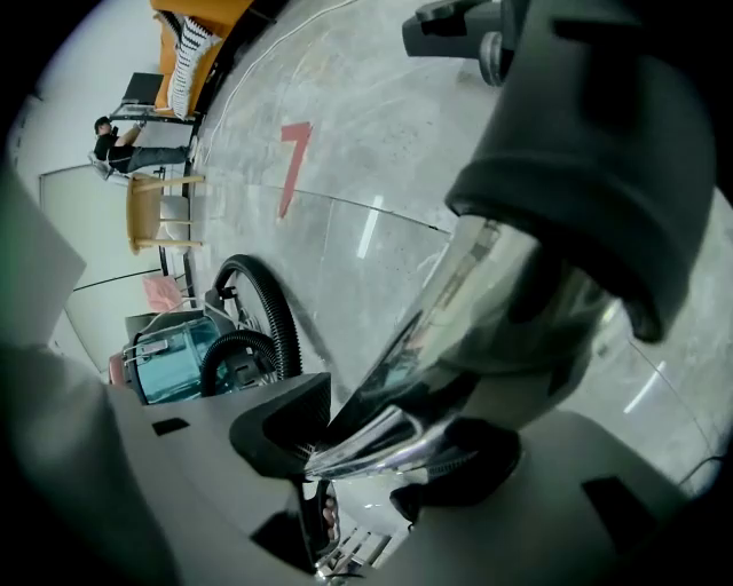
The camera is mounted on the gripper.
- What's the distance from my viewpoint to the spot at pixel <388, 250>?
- 182 mm.
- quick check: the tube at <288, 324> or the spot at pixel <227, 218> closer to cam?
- The tube at <288, 324>.
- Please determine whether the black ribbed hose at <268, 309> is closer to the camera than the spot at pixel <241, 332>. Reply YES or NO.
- YES.
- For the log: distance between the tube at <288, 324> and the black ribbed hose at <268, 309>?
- 46 mm.
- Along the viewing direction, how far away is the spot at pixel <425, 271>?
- 165 mm.
